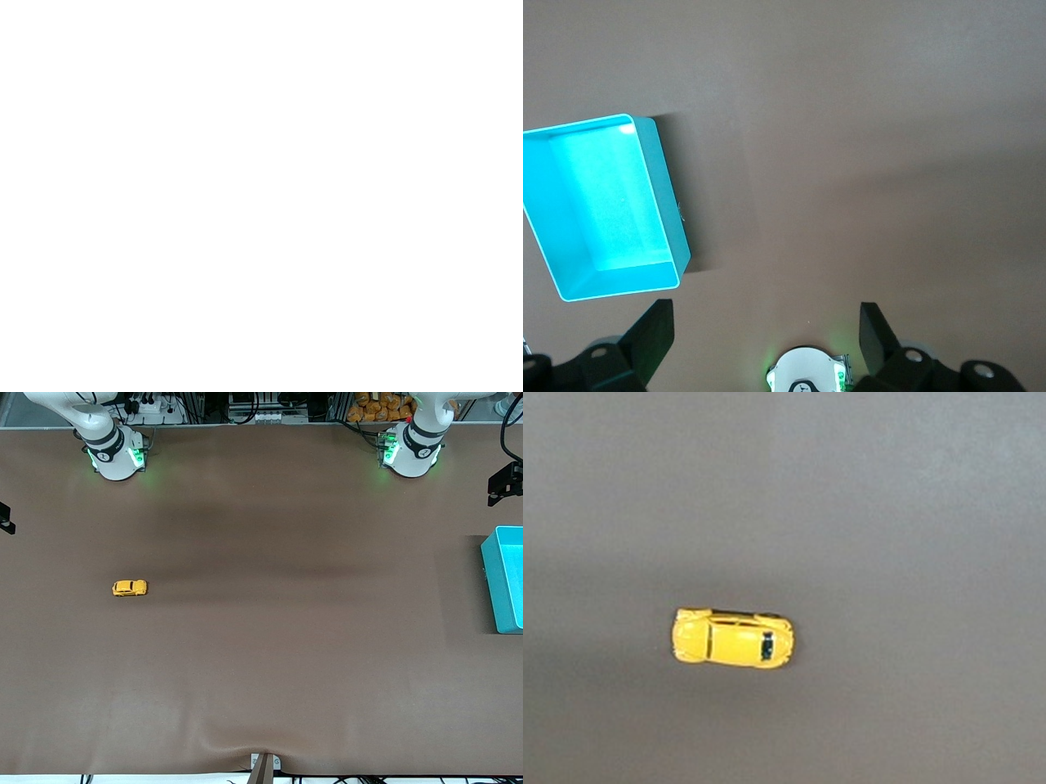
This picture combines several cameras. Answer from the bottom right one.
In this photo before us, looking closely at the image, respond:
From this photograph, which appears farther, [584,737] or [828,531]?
[584,737]

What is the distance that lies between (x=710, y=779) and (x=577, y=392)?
1.218 feet

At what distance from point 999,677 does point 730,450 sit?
314mm

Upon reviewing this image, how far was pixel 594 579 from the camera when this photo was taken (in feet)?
2.046

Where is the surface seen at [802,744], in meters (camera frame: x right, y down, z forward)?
(0.017, 0.147, 0.628)

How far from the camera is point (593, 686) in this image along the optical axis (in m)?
0.639

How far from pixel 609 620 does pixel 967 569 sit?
1.076 feet

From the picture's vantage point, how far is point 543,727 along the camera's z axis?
2.120 ft

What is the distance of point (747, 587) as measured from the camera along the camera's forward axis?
611 millimetres

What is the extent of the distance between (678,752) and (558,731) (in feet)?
0.377

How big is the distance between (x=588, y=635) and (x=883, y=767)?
0.983 feet

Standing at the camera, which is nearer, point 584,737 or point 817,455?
point 817,455

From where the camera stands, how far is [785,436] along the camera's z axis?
583 mm

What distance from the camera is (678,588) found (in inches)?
24.31

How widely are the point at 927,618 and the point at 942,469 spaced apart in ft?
0.433

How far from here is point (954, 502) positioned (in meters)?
0.578

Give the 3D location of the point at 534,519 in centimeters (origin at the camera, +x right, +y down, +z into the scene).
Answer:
(-22.4, -6.2, 62.0)

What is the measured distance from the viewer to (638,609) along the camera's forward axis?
62.4 centimetres

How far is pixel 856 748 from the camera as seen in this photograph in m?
0.623

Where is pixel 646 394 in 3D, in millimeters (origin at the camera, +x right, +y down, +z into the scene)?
(-118, -168, 591)
